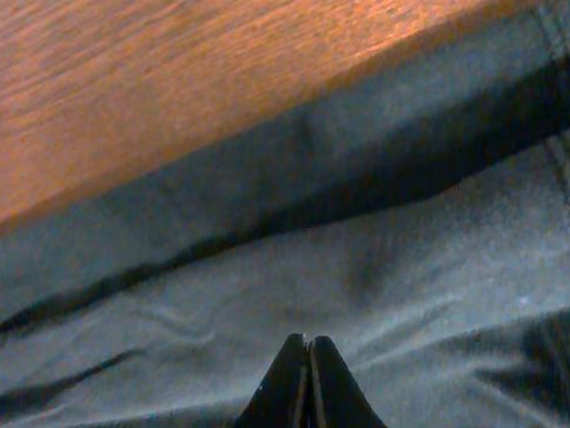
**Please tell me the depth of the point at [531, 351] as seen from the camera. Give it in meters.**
That's 0.118 m.

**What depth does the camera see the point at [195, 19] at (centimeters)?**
Roughly 13.5 cm.

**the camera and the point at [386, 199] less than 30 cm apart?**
Yep.

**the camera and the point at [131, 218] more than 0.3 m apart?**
Nope.

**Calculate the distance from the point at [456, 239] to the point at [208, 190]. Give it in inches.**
Somewhere around 3.5 in.

